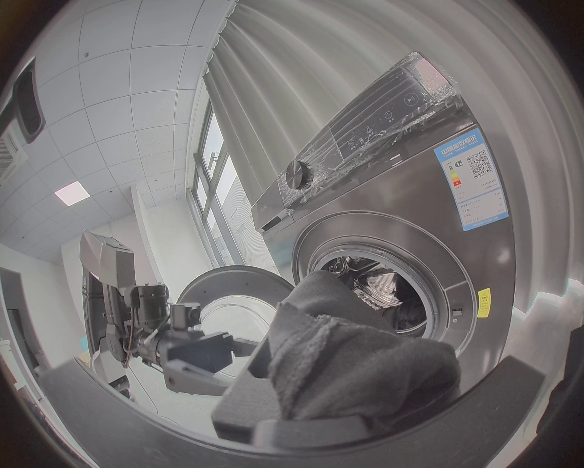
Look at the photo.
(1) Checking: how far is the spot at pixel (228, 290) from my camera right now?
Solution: 416 millimeters
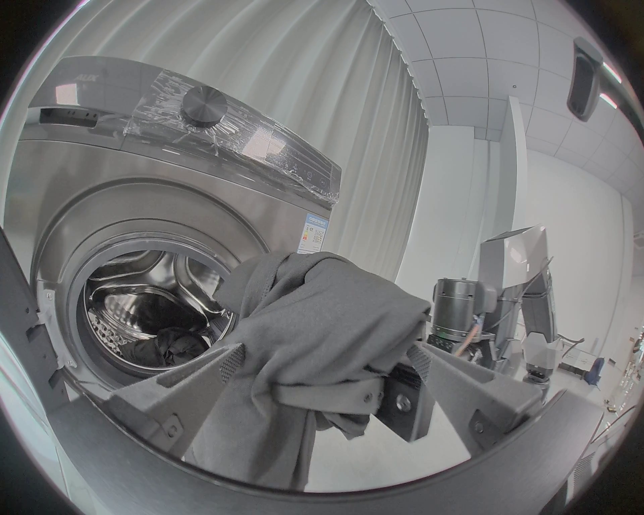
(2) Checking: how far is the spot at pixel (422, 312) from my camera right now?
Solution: 75 millimeters
